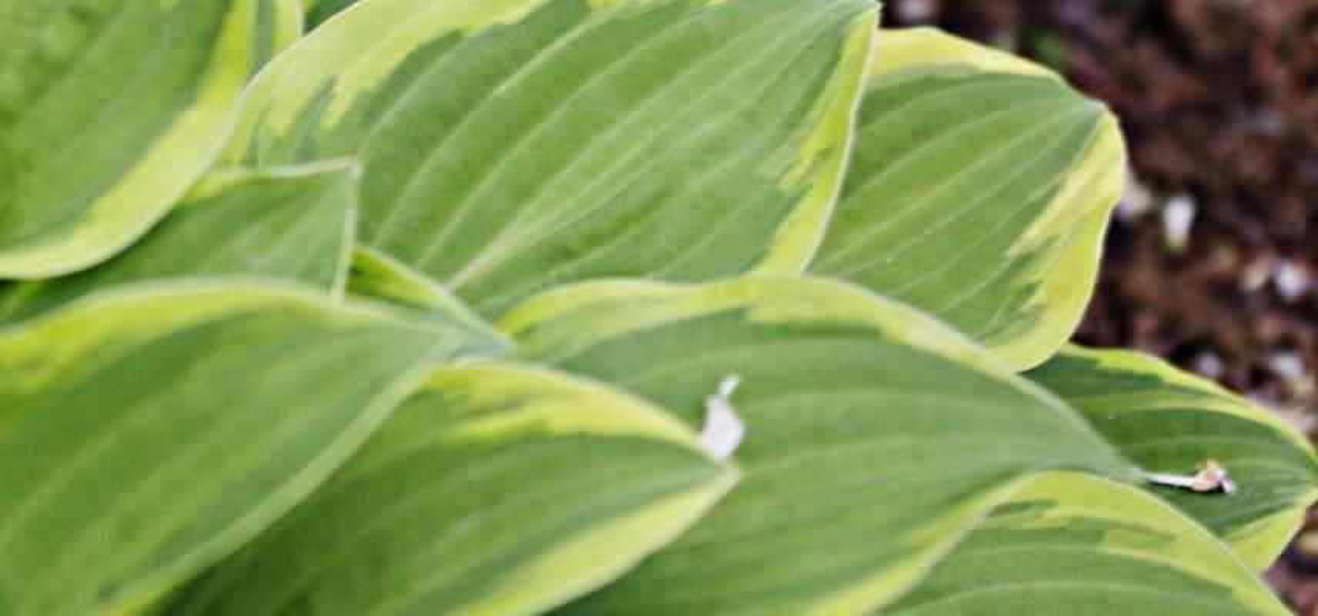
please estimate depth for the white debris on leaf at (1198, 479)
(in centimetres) 59.2 cm.
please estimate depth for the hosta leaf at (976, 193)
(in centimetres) 58.8 cm.
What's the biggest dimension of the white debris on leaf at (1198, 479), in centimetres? 2.1 cm.
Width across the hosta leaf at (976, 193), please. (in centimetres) 8.3 cm.
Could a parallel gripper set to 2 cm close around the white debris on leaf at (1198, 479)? Yep.
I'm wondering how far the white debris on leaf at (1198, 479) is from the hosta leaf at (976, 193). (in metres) 0.086 m.
